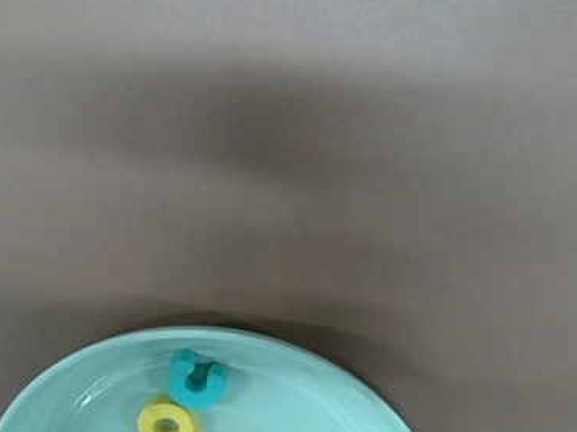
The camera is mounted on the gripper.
> i need the depth for the spot at pixel (535,403)
That's 0.257 m.
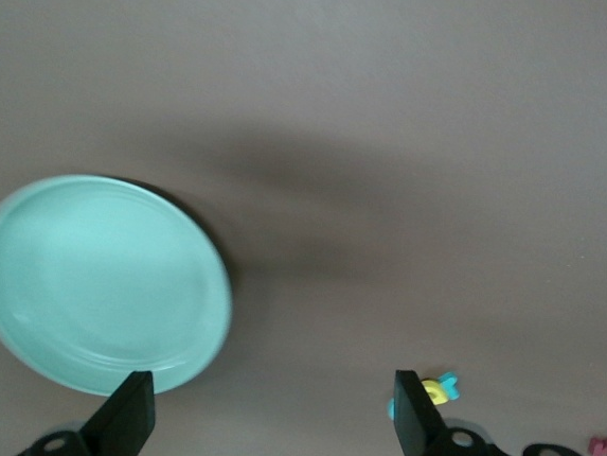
> i need the depth for the spot at pixel (166,6)
That's 0.282 m.
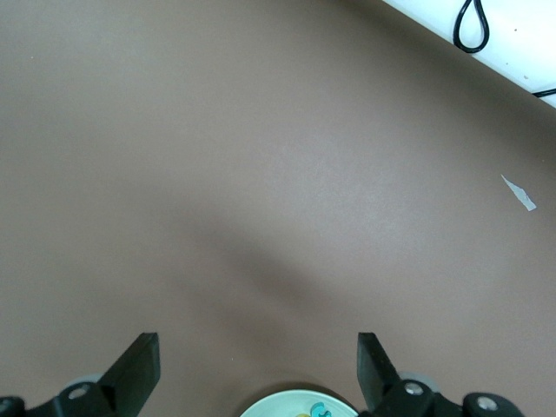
> i need the depth for the spot at pixel (373,305)
That's 0.421 m.
